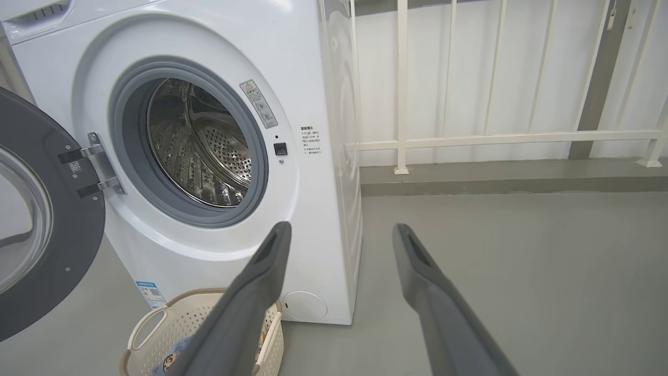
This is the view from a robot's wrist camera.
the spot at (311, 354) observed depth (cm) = 57
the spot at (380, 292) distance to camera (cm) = 71
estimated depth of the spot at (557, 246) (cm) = 80
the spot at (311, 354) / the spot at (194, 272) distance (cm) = 33
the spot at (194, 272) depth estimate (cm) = 61
